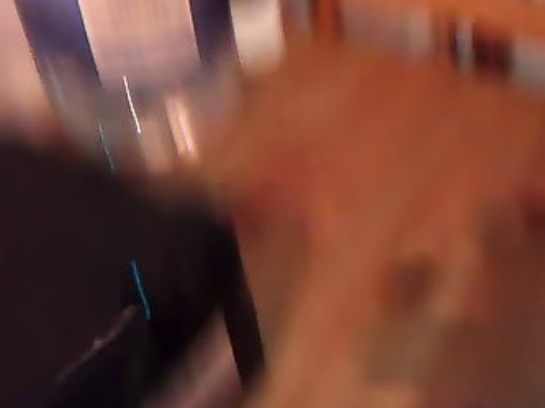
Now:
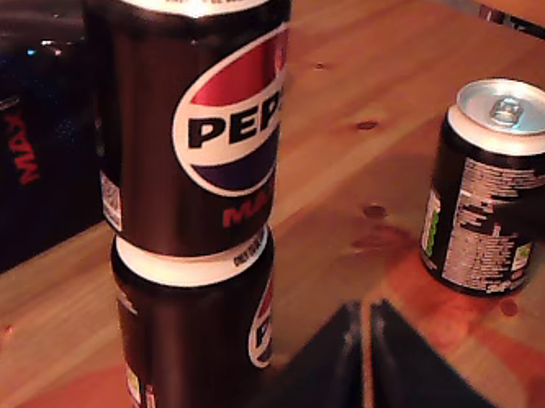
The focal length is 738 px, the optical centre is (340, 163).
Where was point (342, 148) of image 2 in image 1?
[400, 322]
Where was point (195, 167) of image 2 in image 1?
out of view
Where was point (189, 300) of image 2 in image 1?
out of view
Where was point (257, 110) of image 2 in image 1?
out of view
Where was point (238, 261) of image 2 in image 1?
out of view
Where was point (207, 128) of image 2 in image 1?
out of view
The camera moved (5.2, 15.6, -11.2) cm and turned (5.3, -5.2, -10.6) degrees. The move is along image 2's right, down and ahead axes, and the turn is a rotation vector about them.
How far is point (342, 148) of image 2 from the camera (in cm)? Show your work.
Same point in image 1: (400, 322)
Lens distortion: small
Corrected for the turn = (400, 322) rotated by (-5.3, 5.2, 10.6) degrees = (432, 412)
Shift in y = 412 − 148 = 264 px
Pixels from centre = 412 − 163 = 249 px
Depth = (focal length × move down − pixels from centre × move ahead) ÷ shift = (738 × 15.6 − 249 × (-11.2)) ÷ 264 = (11512.8 − (-2788.8)) ÷ 264 = 14301.6 ÷ 264 = 54.2 cm
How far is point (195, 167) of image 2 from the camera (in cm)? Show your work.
Same point in image 1: out of view, so can't triangulate
Estimated depth ≈ 24.4 cm
